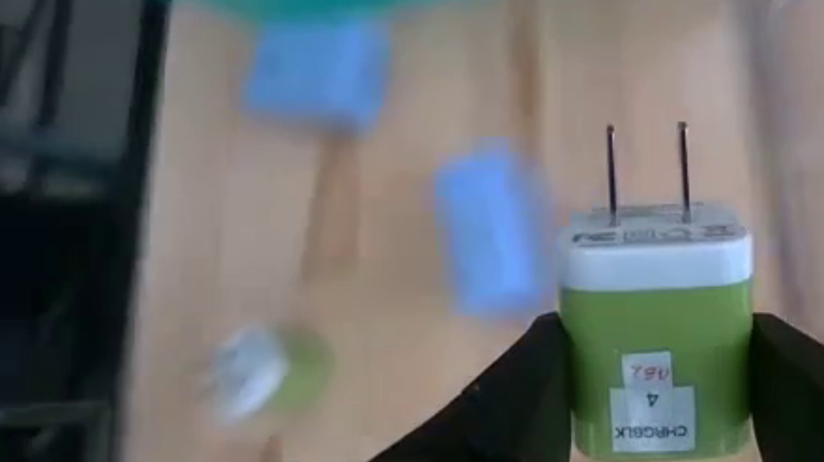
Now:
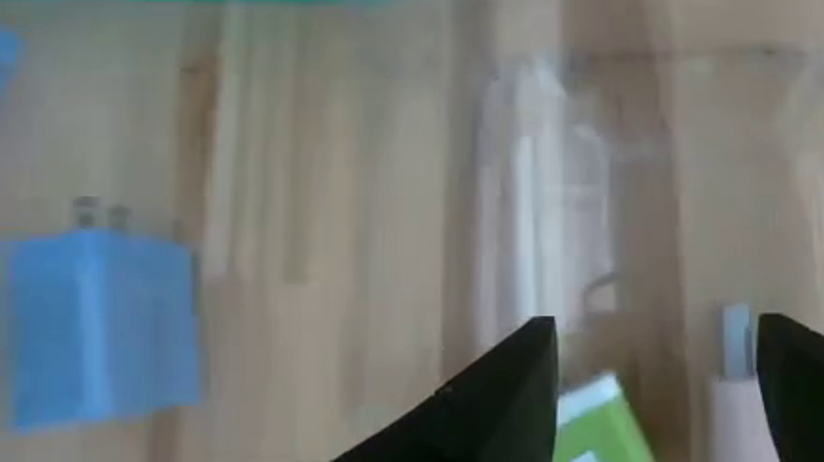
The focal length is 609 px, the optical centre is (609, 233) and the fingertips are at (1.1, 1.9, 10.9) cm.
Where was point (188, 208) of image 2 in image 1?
[527, 154]
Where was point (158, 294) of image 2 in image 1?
[525, 211]
